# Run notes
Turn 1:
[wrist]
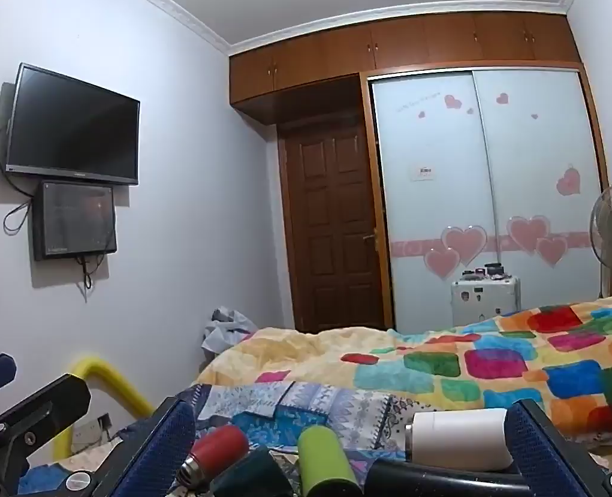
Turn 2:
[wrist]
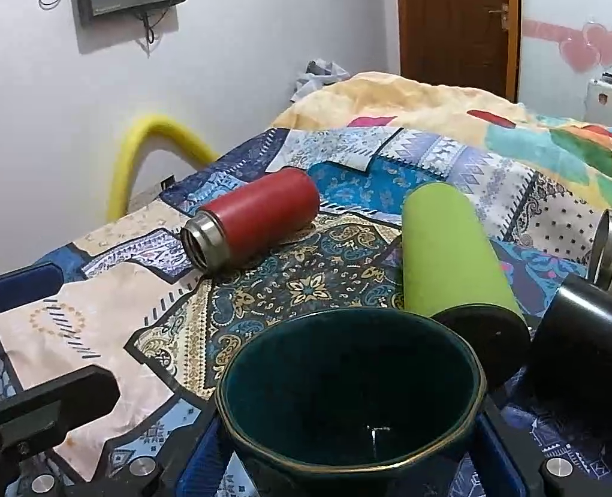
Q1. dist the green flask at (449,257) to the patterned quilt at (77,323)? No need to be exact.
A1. 0.3 m.

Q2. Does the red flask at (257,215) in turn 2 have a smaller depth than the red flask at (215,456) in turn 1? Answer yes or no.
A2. Yes.

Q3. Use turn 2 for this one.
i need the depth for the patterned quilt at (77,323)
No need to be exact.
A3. 0.3 m.

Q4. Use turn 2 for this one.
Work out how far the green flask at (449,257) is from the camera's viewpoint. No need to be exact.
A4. 0.2 m.

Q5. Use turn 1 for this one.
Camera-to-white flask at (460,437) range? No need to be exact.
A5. 0.4 m.

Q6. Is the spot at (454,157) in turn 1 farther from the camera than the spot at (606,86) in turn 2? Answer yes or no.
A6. Yes.

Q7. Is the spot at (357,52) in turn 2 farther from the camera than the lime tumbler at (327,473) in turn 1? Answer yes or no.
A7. Yes.

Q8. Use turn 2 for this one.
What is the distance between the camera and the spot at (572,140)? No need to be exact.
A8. 0.5 m.

